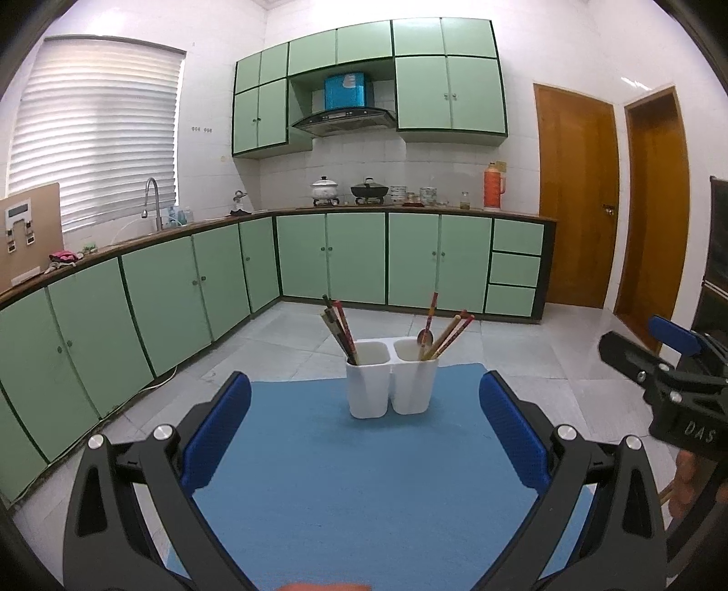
(1) the depth at the metal spoon at x=426, y=338?
a: 94.5 centimetres
b: 45.8 centimetres
Solution: b
(2) Please tell me the depth of point x=193, y=347 as seen from the camera.
a: 26.7 centimetres
b: 81.5 centimetres
c: 46.6 centimetres
d: 142.3 centimetres
Solution: d
(3) Please identify which of the blue table mat at x=355, y=491 and the white two-compartment plastic utensil holder at x=391, y=387 is nearest the camera.
a: the white two-compartment plastic utensil holder
b: the blue table mat
Solution: b
(4) Compute the depth of point x=515, y=203 in camera coordinates.
a: 204.3 centimetres
b: 314.3 centimetres
c: 483.6 centimetres
Solution: a
(5) Guess how far point x=405, y=162 is from the lens.
a: 135.0 centimetres
b: 219.9 centimetres
Solution: b
(6) When you look at this picture and think about how far things are from the camera, which would you say is nearer, point x=341, y=466 or point x=382, y=536?
a: point x=382, y=536
b: point x=341, y=466
Solution: a
